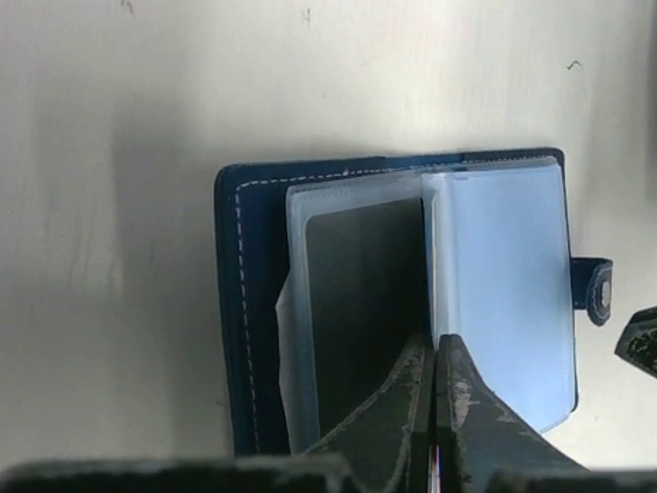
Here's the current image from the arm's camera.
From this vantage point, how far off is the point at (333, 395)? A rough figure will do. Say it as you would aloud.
thirteen centimetres

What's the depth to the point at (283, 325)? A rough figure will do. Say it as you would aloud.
thirteen centimetres

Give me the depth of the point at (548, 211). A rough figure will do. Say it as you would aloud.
twenty centimetres

